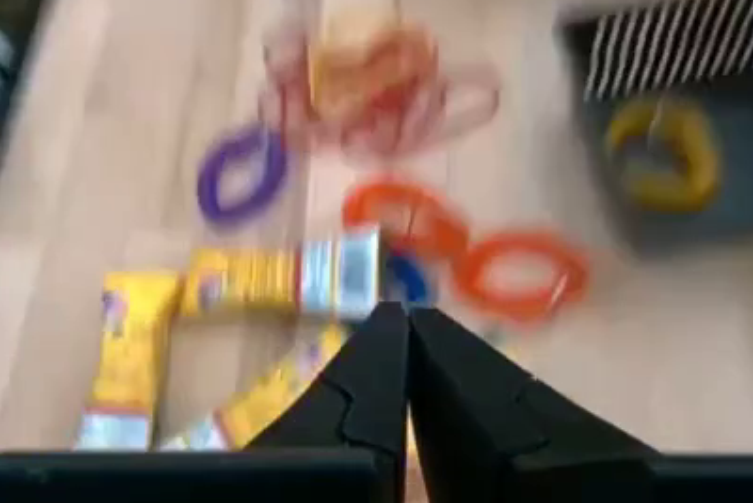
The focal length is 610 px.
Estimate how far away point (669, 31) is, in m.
0.27
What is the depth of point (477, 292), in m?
0.27
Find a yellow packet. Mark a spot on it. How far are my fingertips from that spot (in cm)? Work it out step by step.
Where the fingertips would meet: at (403, 325), depth ≈ 10.9 cm
Yellow packet: at (138, 292), depth ≈ 27.5 cm
Forward = object depth − fingertip depth = 27.5 − 10.9 = 16.6 cm
Right of the fingertips ≈ -10.4 cm
Down from the fingertips ≈ 1.4 cm
Straight-line distance = √(forward² + right² + down²) = √(16.6² + (-10.4)² + 1.4²) = 19.6 cm
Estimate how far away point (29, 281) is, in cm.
30.9
